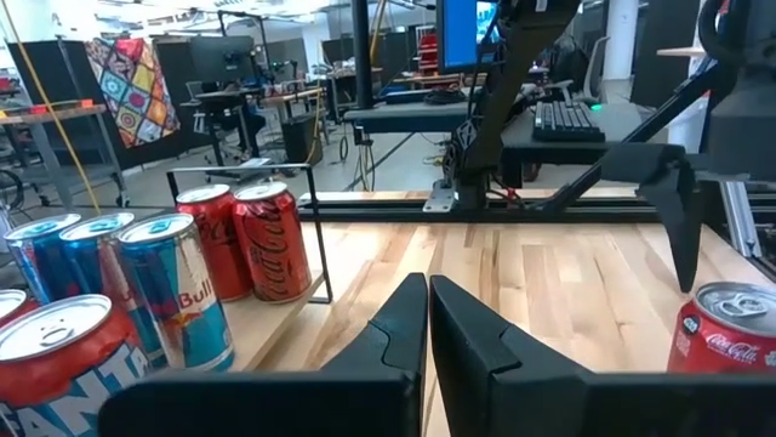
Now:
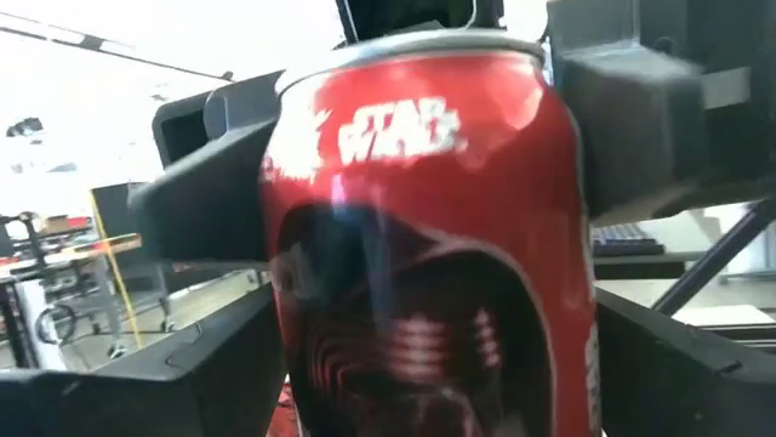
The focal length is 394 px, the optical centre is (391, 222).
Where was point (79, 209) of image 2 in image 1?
[1, 69]
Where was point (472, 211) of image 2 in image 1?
out of view
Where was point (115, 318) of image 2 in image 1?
[66, 191]
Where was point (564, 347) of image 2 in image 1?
moved
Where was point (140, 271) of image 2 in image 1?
[85, 143]
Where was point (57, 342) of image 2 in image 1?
[6, 209]
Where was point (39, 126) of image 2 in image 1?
out of view
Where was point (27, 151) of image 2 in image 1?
out of view
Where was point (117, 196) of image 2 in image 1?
[49, 54]
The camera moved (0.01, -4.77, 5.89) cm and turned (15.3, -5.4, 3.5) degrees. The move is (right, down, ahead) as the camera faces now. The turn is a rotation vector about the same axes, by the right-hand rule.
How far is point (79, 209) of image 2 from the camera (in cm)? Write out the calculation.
In image 1: (1, 69)
Lens distortion: small
Corrected for the turn = (1, 69) rotated by (-15.3, 5.4, -3.5) degrees = (82, 208)
Shift in x = 82 - 79 = 3 px, too small to triangulate
Estimated depth: about 422.2 cm
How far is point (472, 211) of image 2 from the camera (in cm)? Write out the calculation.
In image 1: out of view, so can't triangulate
Estimated depth: about 5.7 cm
